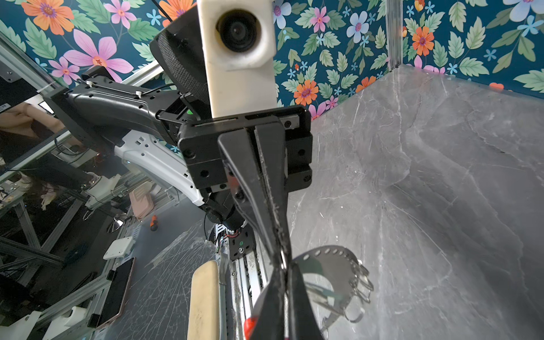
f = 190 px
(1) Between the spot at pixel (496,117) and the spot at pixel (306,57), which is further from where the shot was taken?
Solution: the spot at pixel (306,57)
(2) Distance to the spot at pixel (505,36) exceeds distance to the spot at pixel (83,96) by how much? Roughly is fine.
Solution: approx. 17 centimetres
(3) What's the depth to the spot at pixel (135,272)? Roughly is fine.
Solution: approx. 60 centimetres
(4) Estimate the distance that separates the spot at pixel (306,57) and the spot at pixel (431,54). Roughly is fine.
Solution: approx. 41 centimetres
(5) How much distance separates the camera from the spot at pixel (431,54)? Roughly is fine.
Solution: approx. 64 centimetres
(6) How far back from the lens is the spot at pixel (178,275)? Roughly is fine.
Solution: approx. 52 centimetres
